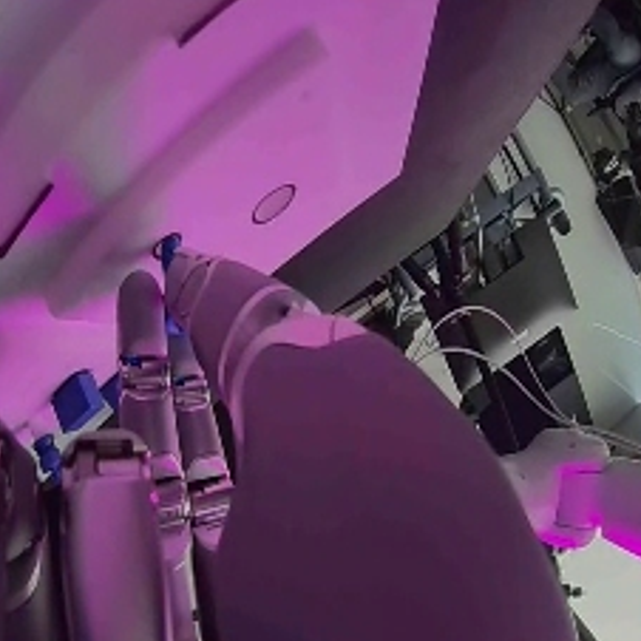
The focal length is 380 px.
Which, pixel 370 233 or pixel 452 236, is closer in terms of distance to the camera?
pixel 370 233

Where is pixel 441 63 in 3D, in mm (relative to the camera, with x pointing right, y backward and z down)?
(60, -174, -102)

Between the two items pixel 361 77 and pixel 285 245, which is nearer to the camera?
pixel 361 77

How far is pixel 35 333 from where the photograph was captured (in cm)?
11.8

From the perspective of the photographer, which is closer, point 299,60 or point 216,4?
point 216,4

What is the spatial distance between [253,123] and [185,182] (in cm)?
2.6

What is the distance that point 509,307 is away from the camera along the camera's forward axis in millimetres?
1371

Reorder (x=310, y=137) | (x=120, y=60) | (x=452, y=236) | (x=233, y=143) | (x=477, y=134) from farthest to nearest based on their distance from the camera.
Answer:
(x=452, y=236), (x=477, y=134), (x=310, y=137), (x=233, y=143), (x=120, y=60)

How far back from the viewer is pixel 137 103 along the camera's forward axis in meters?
0.084

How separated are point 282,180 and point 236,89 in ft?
0.187

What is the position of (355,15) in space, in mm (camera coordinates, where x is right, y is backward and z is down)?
(13, -110, -77)

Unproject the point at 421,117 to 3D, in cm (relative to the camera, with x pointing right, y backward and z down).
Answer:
(6.0, -21.6, -9.6)

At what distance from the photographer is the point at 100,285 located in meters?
0.125

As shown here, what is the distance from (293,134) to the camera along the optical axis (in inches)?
5.42

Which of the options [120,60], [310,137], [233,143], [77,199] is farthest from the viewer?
[310,137]

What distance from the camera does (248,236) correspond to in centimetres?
18.2

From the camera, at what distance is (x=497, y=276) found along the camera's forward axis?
136.2 centimetres

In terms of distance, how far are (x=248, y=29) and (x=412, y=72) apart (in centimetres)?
9.7

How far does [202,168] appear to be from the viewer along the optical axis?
0.380 ft

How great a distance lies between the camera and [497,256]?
4.539ft

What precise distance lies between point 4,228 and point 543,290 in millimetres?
1578

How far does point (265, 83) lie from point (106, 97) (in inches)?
2.25
